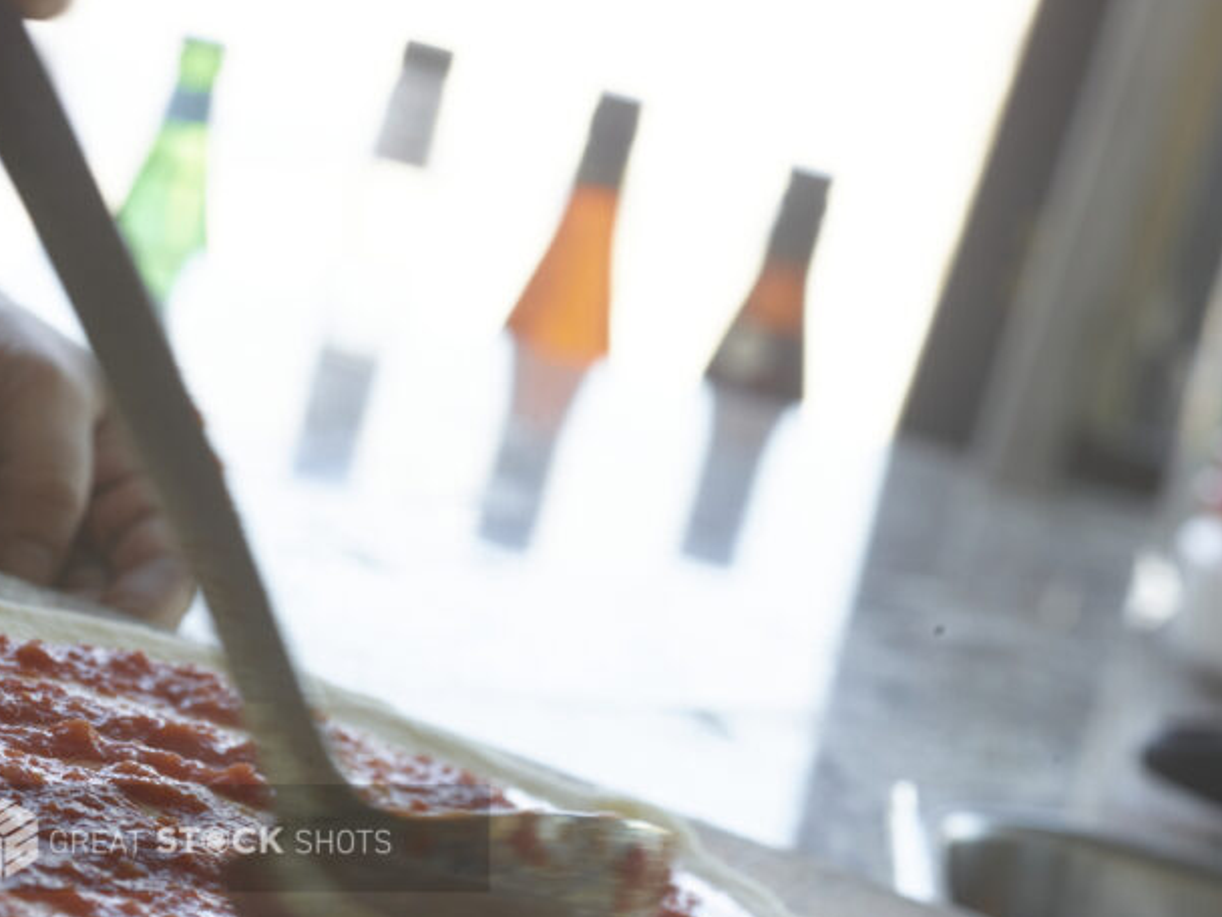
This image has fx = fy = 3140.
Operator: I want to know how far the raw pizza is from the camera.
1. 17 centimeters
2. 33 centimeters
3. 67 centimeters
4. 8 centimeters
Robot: 3. 67 centimeters
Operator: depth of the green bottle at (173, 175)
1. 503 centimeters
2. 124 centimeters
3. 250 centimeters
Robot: 2. 124 centimeters
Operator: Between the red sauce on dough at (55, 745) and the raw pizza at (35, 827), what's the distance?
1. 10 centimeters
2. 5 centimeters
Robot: 2. 5 centimeters
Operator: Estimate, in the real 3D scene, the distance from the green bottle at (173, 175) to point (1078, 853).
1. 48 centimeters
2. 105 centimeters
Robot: 1. 48 centimeters
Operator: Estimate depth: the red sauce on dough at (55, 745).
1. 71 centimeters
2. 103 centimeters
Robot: 1. 71 centimeters
